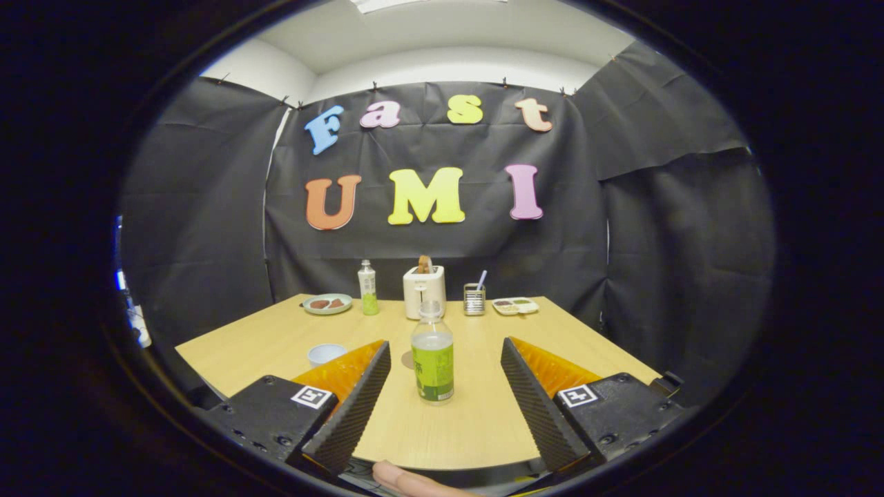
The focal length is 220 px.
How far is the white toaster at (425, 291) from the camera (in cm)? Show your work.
Actual size ≈ 12.9 cm
Edges: (404, 293), (445, 291)
Size in the image = √((445 - 404)² + (293 - 291)²) = 41 px
Distance from the camera = focal length × actual size / size in the image = 220 × 12.9 / 41 = 69.2 cm
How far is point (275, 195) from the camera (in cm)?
92.5
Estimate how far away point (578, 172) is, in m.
0.95
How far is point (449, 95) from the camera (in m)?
0.93
